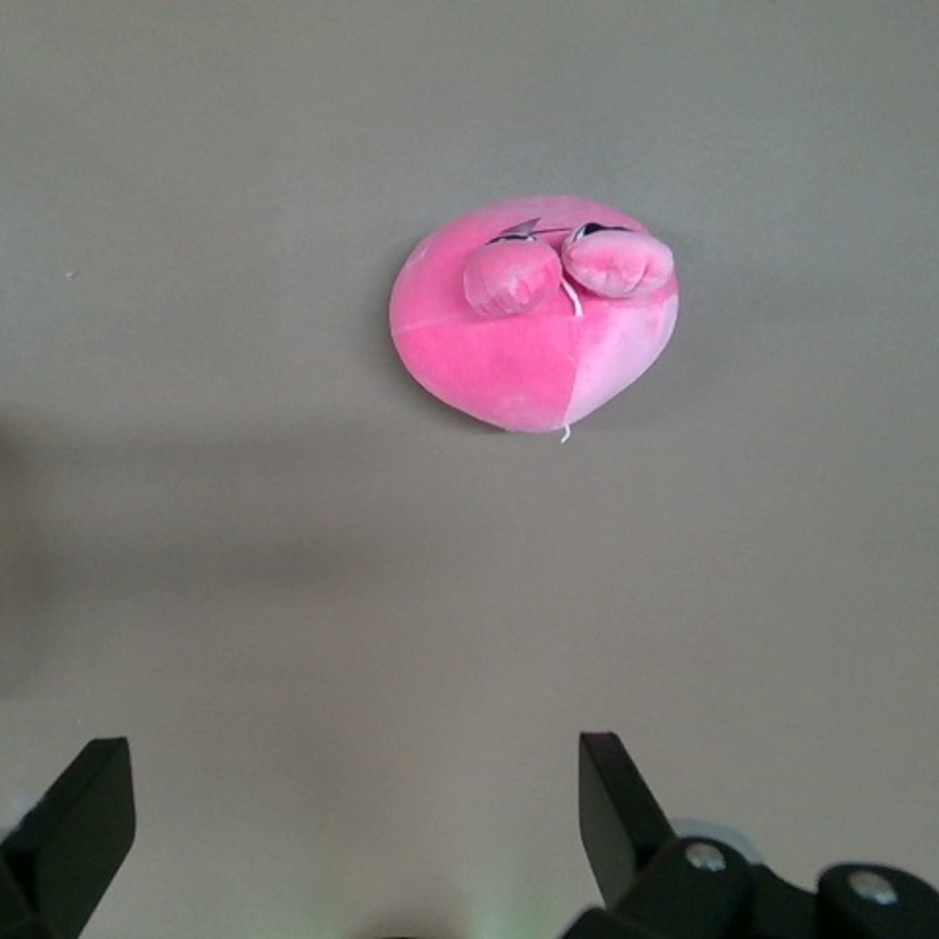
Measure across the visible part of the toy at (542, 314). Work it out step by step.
Real size ~ 15.0 cm
Opposite edges: (450, 222), (619, 391)
Size in pixels = sqrt((619 - 450)**2 + (391 - 222)**2) = 239 px
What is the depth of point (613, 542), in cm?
60.7
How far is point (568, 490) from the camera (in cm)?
60.0
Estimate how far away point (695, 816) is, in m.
0.66
